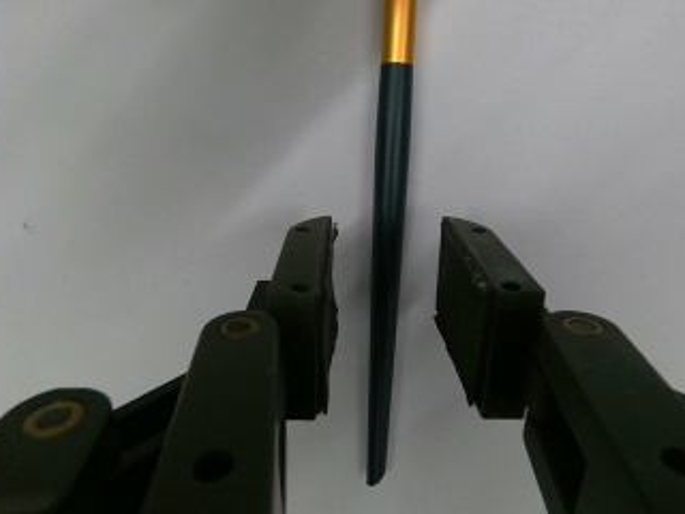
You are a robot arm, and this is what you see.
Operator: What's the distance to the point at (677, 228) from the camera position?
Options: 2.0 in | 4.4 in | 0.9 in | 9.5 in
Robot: 4.4 in
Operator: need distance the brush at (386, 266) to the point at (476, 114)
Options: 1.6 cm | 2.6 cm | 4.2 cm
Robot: 4.2 cm
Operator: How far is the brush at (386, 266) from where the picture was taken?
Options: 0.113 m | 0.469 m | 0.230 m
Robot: 0.113 m
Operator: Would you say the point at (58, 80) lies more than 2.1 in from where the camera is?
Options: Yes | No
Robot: Yes
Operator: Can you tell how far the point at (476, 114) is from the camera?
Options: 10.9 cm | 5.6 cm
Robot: 10.9 cm
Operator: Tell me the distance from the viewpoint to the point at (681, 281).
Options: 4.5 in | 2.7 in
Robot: 4.5 in
